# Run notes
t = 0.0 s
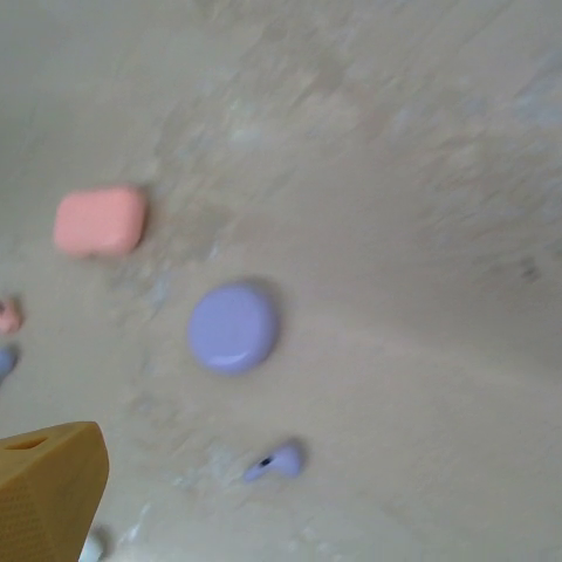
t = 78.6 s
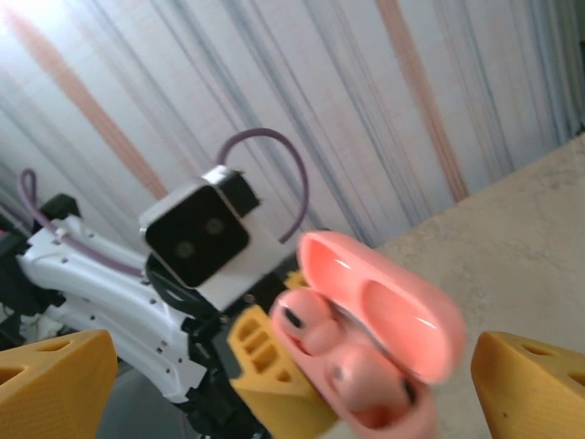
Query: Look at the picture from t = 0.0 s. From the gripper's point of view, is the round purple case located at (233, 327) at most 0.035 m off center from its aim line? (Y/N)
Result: N
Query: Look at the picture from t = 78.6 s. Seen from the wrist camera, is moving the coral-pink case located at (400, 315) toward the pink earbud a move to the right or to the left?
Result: Left
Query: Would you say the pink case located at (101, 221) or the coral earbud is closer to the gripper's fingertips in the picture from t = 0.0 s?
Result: The pink case
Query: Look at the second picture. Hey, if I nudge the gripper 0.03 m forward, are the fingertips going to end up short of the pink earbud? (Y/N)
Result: N
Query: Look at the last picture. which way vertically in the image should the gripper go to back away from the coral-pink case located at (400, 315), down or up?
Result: Down
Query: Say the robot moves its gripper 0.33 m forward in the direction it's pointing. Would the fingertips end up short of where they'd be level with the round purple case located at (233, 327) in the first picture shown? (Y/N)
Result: N
